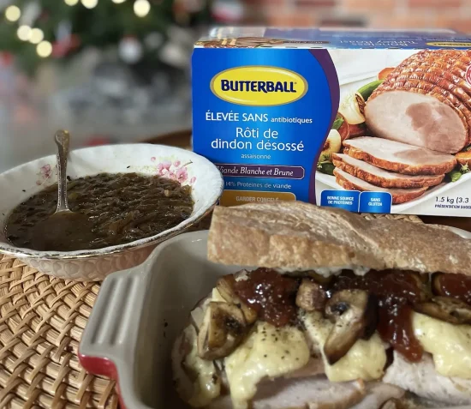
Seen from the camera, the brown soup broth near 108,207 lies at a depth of 52.2 cm.
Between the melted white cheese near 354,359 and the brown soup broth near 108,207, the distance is 21.4 cm.
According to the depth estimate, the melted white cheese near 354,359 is 39.9 cm from the camera.
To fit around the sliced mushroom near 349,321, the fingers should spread 2.8 cm.
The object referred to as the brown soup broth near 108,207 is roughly 13.3 cm long.
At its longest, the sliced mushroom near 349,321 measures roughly 4.4 cm.
